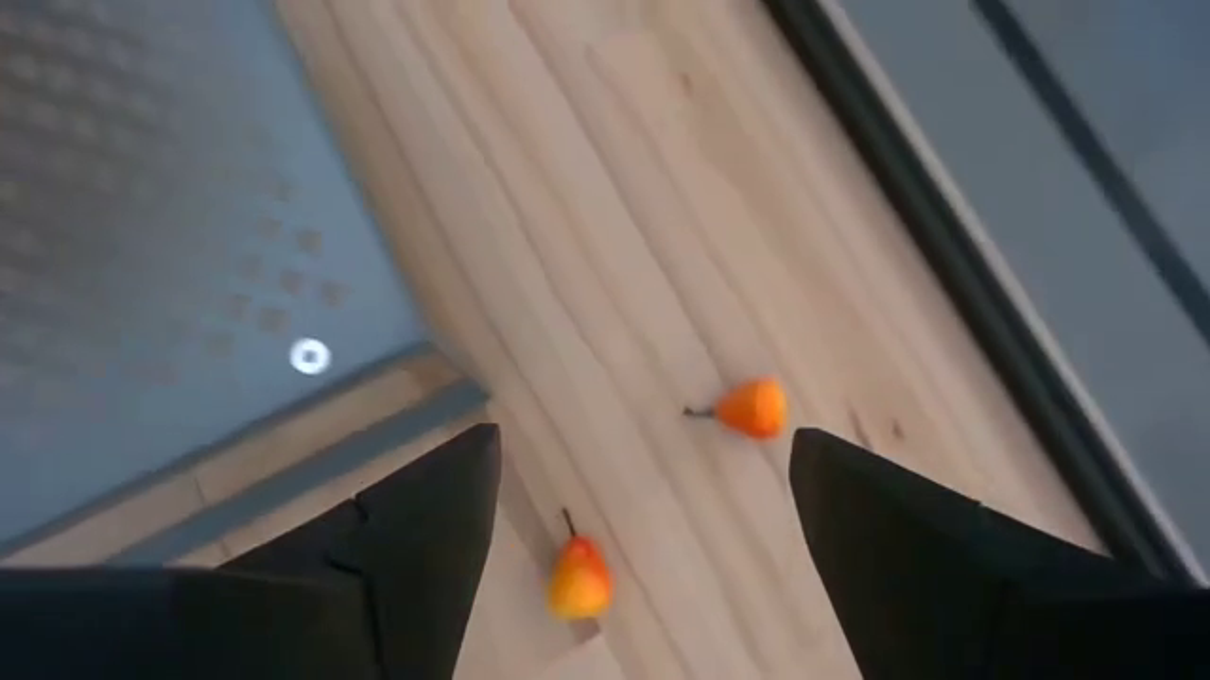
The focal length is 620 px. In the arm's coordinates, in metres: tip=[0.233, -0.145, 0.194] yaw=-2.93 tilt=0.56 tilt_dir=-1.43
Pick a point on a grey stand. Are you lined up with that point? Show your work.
Grey stand: at (131, 208)
Going straight down, the gripper lands at: (603, 459)
Offset right in the image ≈ -0.137 m
Offset up in the image ≈ 0.064 m
Image right, in the arm's axes = (cos(yaw), sin(yaw)) = (cos(-2.93), sin(-2.93)) = (-0.978, -0.210)
Image up, in the arm's axes = (-sin(yaw), cos(yaw)) = (0.210, -0.978)
Move = offset right × image right + offset up × image up = -0.137 × (-0.978, -0.210) + 0.064 × (0.210, -0.978) = (0.147, -0.034) m
New position = tip + move = (0.233, -0.145) + (0.147, -0.034) = (0.380, -0.179) m
Distance to move = √(0.147² + (-0.034)²) = 0.151 m
Lined up (within 0.02 m)? 0.151 ≥ 0.02, so no
